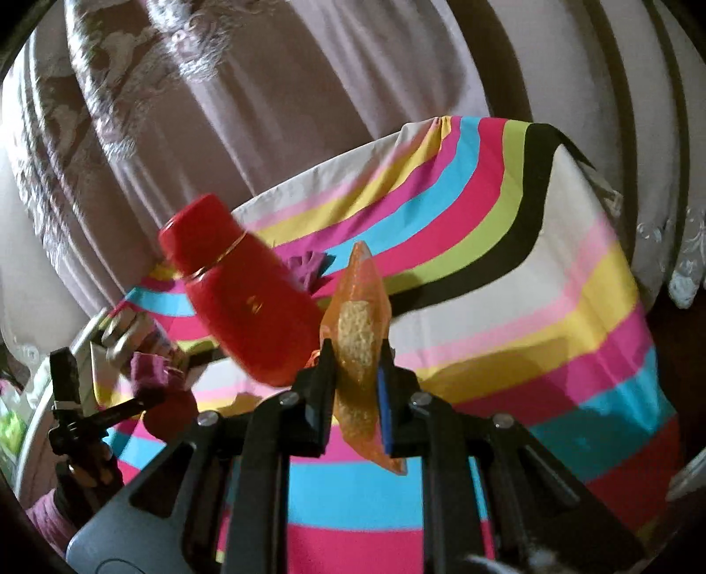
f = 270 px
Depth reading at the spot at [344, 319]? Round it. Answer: 12 cm.
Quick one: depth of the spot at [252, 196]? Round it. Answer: 54 cm.
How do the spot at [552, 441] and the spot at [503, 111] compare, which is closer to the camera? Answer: The spot at [552, 441].
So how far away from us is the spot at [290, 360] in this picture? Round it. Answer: 29 cm.
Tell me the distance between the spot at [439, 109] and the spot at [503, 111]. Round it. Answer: 11 cm.
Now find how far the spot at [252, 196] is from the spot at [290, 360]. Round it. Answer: 40 cm.
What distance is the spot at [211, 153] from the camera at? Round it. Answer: 47 cm.
